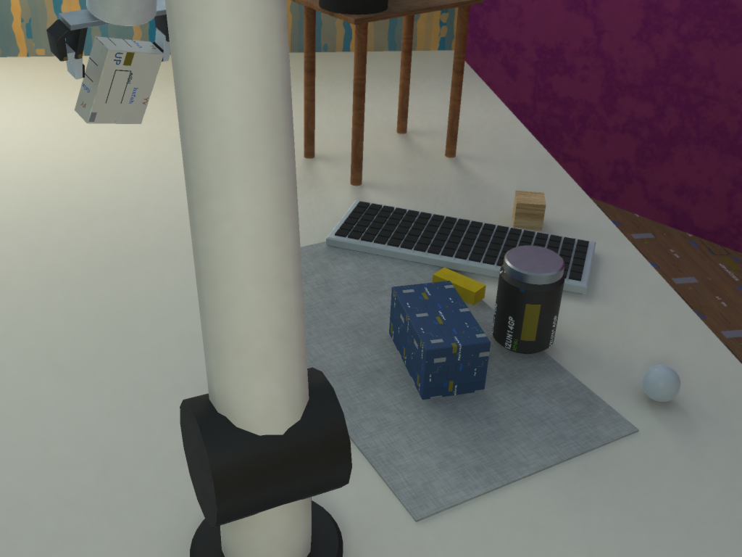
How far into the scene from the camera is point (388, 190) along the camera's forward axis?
1.382 meters

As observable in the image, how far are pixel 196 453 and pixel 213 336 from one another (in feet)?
0.328

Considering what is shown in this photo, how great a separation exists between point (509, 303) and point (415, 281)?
0.623 feet

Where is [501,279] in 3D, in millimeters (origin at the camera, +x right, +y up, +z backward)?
(148, -1, -984)

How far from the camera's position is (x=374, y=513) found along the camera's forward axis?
2.593 feet

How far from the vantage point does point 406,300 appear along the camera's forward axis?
3.200 feet

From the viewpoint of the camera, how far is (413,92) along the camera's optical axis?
5.882 feet

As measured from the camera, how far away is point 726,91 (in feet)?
9.998

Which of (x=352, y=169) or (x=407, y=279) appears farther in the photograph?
(x=352, y=169)

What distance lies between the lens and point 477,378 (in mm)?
934

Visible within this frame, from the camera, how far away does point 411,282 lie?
113.7 cm

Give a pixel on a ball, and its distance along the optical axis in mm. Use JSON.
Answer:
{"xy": [661, 383], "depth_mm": 924}

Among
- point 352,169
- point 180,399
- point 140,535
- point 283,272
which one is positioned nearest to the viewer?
point 283,272

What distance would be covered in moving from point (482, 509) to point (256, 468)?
278mm

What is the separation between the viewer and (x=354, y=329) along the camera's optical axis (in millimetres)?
1038

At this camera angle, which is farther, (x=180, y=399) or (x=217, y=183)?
(x=180, y=399)

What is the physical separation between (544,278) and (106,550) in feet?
1.711

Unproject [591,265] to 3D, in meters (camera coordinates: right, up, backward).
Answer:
(0.297, 0.018, -1.171)
